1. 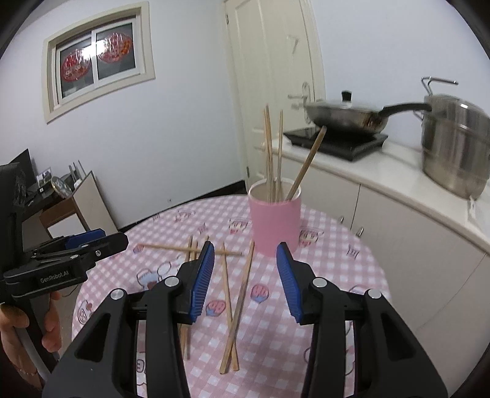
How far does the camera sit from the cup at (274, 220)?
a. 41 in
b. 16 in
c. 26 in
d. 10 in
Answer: d
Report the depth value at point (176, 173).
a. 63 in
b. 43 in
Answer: a
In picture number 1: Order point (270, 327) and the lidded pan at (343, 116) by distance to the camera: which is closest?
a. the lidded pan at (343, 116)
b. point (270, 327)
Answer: b
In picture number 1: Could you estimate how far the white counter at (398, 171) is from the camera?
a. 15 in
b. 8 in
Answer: a
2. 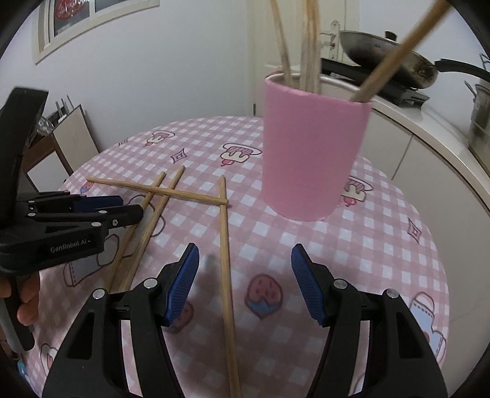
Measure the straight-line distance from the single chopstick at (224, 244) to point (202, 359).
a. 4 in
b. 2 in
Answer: a
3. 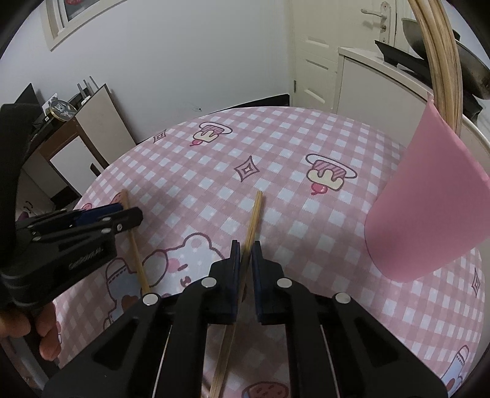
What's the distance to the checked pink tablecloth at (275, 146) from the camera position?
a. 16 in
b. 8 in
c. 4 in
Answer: b
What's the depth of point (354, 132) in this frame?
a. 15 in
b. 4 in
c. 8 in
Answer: c
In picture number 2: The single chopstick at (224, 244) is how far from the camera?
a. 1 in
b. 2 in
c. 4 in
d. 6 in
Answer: d
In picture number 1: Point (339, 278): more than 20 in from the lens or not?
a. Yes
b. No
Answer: b
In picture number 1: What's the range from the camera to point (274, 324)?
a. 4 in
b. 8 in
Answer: b
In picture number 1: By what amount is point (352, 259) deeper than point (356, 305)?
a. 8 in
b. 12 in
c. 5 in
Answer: a
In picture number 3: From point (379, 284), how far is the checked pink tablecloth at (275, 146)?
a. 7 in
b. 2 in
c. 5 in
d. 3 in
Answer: a
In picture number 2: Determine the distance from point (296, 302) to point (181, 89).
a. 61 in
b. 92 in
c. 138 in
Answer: a
